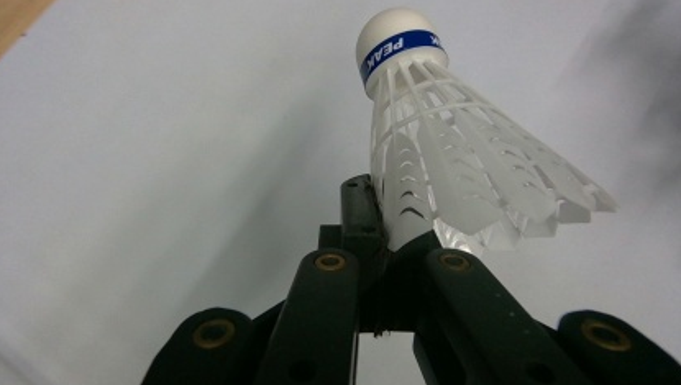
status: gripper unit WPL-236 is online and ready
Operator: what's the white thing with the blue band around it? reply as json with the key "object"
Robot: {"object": "shuttlecock"}
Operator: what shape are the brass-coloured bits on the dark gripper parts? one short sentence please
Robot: they're round, like little rings.
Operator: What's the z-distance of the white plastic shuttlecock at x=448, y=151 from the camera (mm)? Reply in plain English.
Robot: Roughly 89 millimetres.
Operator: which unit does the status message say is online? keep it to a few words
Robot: WPL-236
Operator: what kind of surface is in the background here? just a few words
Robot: a plain, whitish surface
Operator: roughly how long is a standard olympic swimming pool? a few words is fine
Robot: 50 metres
